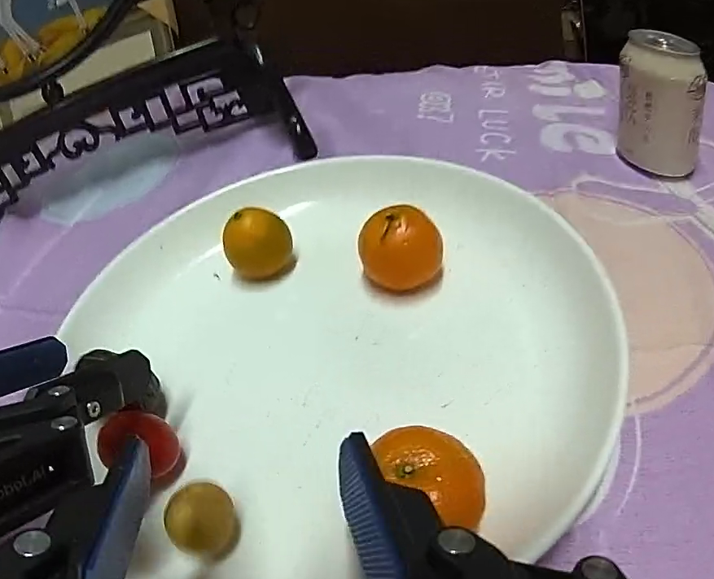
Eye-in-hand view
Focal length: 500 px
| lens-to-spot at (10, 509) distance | 8.3 cm |
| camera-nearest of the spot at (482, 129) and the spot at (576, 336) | the spot at (576, 336) |
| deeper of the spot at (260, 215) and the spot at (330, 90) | the spot at (330, 90) |
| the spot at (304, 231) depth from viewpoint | 28.6 cm |
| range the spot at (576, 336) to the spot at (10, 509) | 20.1 cm |
